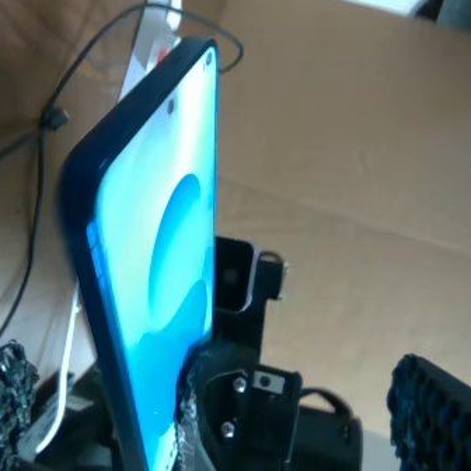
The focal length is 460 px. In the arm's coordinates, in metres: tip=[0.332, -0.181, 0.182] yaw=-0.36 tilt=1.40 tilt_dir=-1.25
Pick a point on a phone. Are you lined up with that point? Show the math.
Phone: at (136, 189)
Where the gripper would land if it went straight down: (116, 352)
Gap right in the picture ≈ 0.032 m
Gap up in the picture ≈ 0.013 m
Picture right, in the arm's axes = (cos(yaw), sin(yaw)) = (cos(-0.36), sin(-0.36)) = (0.936, -0.352)
Picture up, in the arm's axes = (-sin(yaw), cos(yaw)) = (0.352, 0.936)
Move = gap right · picture right + gap up · picture up = 0.032 · (0.936, -0.352) + 0.013 · (0.352, 0.936) = (0.035, 0.001) m
New position = tip + move = (0.332, -0.181) + (0.035, 0.001) = (0.367, -0.180) m
Length of the move = √(0.035² + 0.001²) = 0.035 m
Lined up (within 0.02 m)? 0.035 ≥ 0.02, so no
